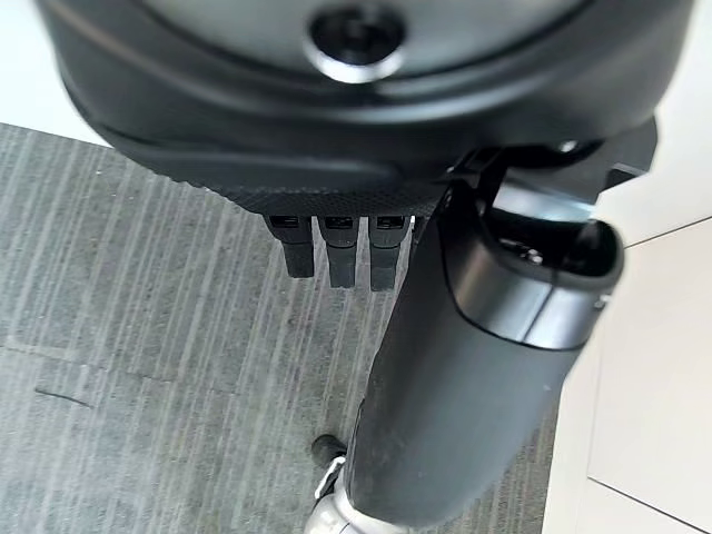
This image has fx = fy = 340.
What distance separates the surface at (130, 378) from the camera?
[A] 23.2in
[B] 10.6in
[A] 23.2in
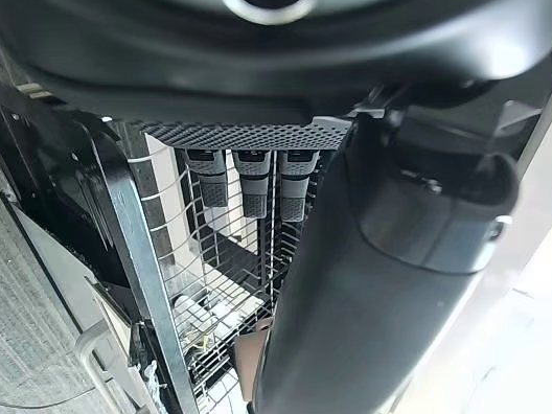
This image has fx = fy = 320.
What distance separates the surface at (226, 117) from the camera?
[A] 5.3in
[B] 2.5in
[B] 2.5in
